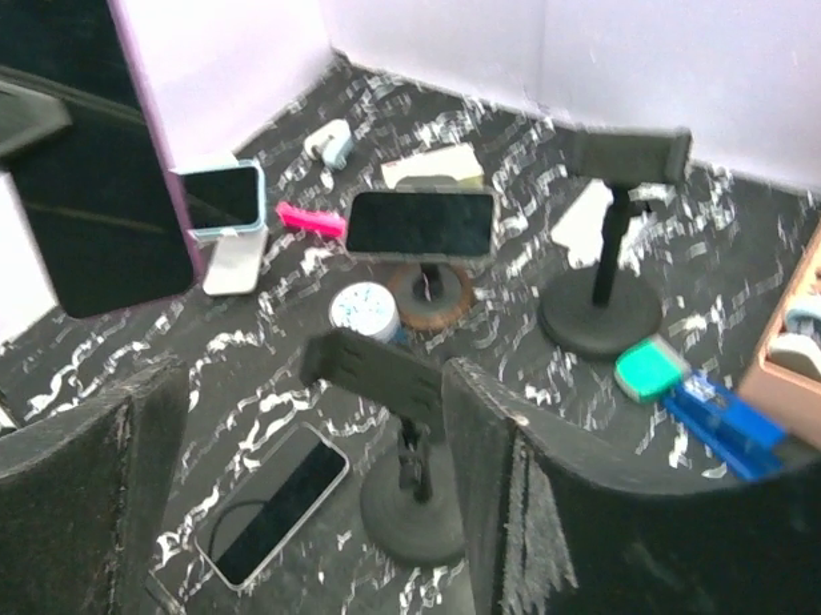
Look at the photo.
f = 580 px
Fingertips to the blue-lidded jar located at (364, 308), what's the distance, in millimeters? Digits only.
403
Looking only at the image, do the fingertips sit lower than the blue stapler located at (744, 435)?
no
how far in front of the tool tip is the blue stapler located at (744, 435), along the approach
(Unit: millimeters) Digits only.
114
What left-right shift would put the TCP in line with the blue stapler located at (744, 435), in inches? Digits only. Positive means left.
-12.3
